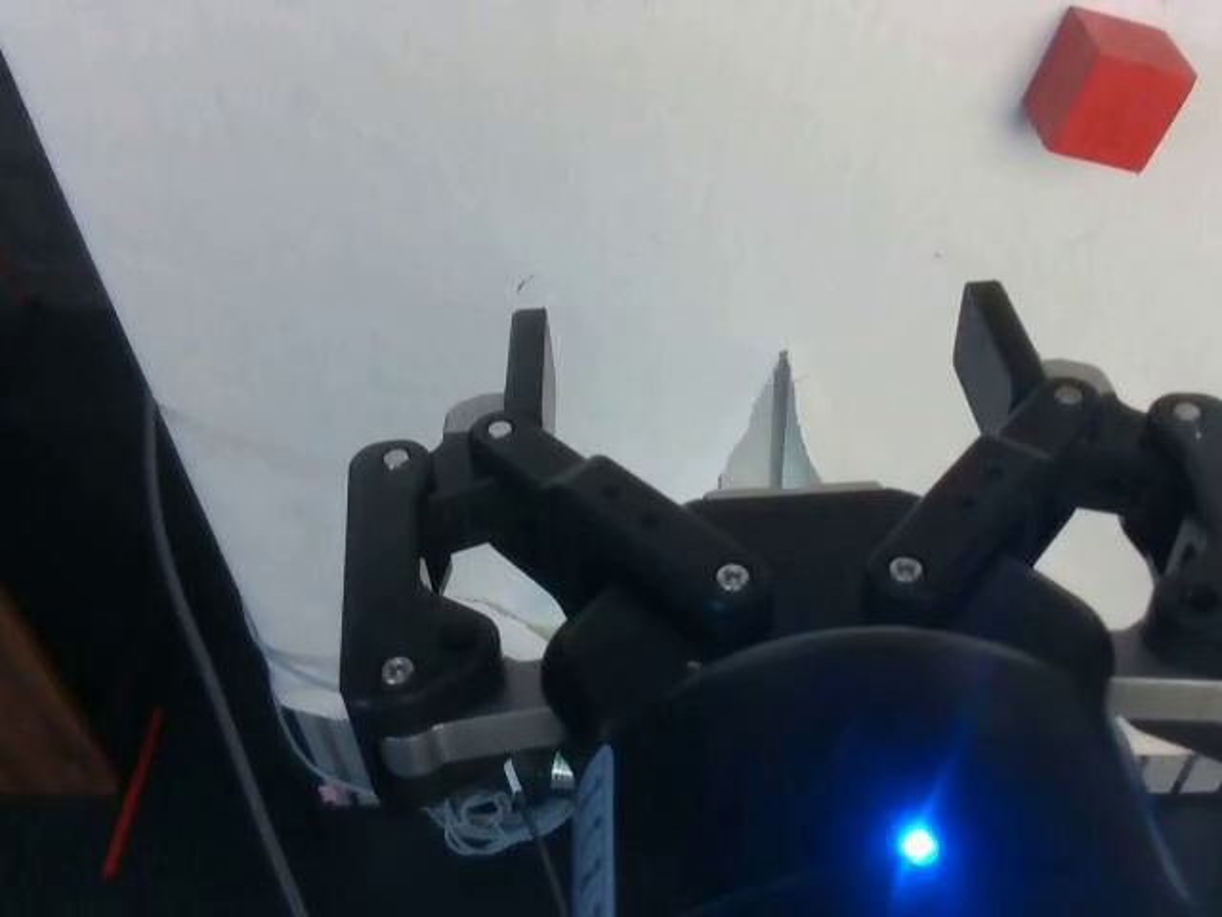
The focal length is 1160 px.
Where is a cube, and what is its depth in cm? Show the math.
Location: (1110, 86)
Endpoints: (1041, 58), (1171, 123)
Apparent size = sqrt((1171 - 1041)^2 + (123 - 58)^2) = 145 px
True size: about 6.8 cm
Depth = focal length * true size / apparent size = 1160 * 6.8 / 145 = 54.4 cm
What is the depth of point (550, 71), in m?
0.56
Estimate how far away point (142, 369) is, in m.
0.70
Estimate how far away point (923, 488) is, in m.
0.76
